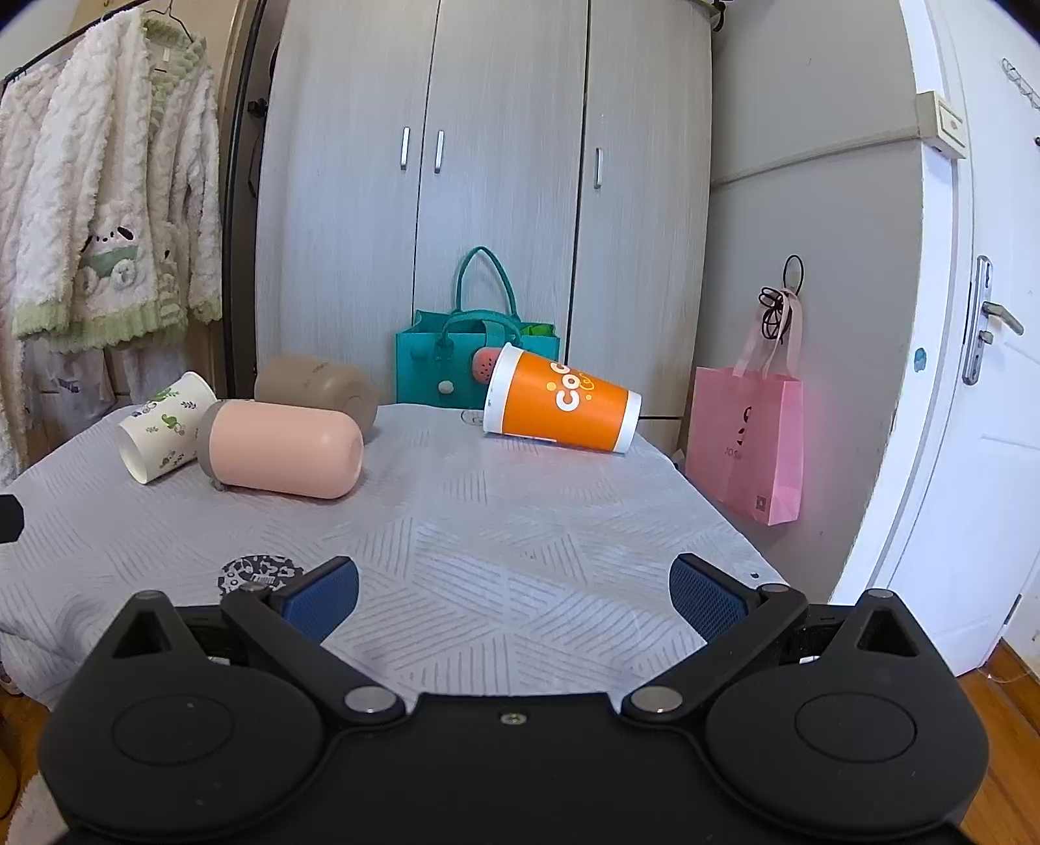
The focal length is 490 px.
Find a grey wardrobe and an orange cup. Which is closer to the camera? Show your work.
Grey wardrobe: pixel (532, 130), depth ≈ 88.5 cm
Orange cup: pixel (536, 397), depth ≈ 42.4 cm
Depths: 42.4 < 88.5
Answer: orange cup
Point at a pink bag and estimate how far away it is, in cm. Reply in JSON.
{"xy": [745, 444], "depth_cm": 83.1}
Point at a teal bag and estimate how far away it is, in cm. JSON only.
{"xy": [439, 347], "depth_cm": 82.6}
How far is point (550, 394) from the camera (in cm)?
42.4
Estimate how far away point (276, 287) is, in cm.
90.0
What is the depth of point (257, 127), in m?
0.975
